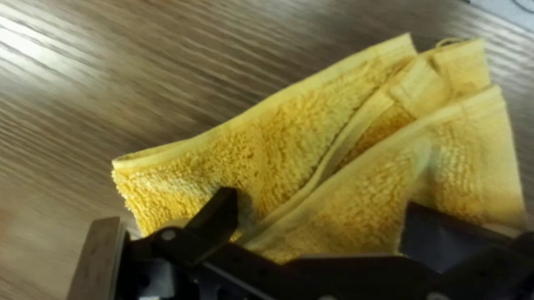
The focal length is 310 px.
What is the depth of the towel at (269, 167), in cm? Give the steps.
Actual span: about 17.5 cm
Edges: (122, 195), (509, 123)
Span in pixels = sqrt((509 - 122)^2 + (195 - 123)^2) = 394 px
Depth = focal length * actual span / span in pixels = 310 * 17.5 / 394 = 13.8 cm
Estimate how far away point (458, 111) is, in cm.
12.2
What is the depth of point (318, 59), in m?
0.142
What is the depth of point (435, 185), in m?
0.132
